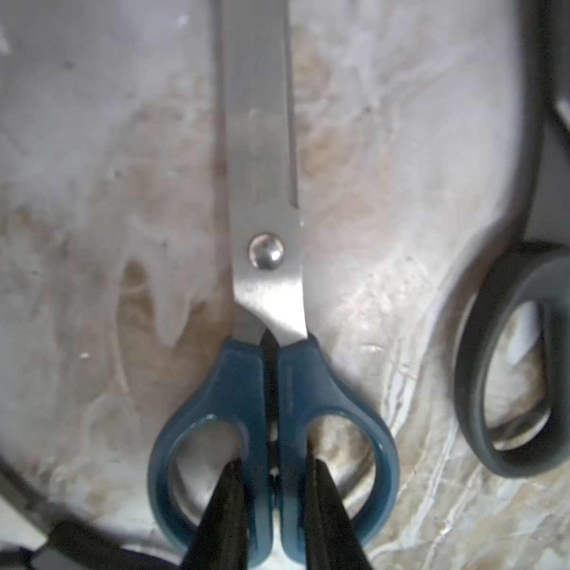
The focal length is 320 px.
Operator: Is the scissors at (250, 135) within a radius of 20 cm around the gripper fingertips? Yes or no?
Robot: Yes.
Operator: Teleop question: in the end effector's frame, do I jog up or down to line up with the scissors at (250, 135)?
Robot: Up.
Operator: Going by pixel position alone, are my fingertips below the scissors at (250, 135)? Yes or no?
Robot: Yes.
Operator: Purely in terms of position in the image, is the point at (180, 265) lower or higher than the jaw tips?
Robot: Higher.
